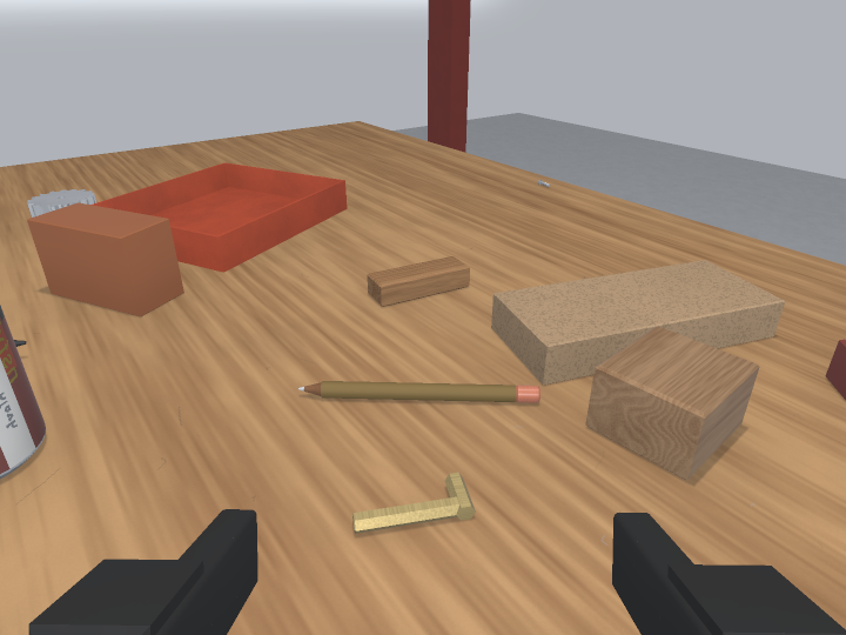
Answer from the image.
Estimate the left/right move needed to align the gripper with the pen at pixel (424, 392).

Left: 0.005 m

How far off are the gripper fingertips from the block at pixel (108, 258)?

0.294 m

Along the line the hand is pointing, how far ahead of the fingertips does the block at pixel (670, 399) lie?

0.094 m

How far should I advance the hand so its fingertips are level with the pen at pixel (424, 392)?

0.142 m

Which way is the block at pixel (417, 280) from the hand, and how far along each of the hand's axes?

Left: 0.011 m, up: 0.061 m and forward: 0.240 m

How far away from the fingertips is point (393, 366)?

0.176 m

